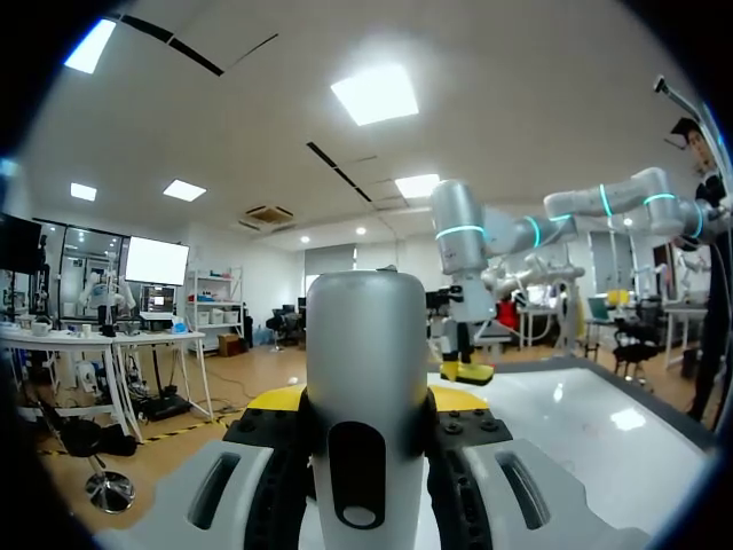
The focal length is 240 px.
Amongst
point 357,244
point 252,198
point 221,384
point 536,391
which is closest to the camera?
point 536,391

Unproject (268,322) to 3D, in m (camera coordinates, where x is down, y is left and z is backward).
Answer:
(0.805, 2.136, -4.640)

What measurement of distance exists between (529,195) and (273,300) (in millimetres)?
5810

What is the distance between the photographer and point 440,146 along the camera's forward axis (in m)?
2.304

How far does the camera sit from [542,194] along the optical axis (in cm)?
305.5

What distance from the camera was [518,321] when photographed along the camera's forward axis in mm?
3994

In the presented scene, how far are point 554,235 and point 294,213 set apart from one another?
165.37 inches

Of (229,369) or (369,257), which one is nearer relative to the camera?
(229,369)

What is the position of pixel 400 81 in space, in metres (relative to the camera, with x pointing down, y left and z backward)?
(-1.528, -0.212, -1.358)

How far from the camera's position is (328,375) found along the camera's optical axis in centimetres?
7.8

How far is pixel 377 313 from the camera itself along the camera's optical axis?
0.079 m

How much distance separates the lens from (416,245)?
5330 millimetres

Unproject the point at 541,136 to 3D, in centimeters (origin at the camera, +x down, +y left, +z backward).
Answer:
(-159.0, -182.9, -178.6)

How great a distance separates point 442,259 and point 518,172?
10.475ft

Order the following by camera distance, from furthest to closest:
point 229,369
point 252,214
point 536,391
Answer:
1. point 252,214
2. point 229,369
3. point 536,391

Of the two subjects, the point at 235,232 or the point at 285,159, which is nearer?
the point at 285,159

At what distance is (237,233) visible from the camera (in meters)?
4.738

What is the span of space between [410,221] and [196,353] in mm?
4795

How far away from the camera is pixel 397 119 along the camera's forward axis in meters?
1.919

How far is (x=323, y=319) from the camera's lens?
0.271 feet

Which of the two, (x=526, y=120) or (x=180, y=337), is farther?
(x=526, y=120)

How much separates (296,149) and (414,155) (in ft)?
4.423

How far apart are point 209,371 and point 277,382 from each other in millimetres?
1102
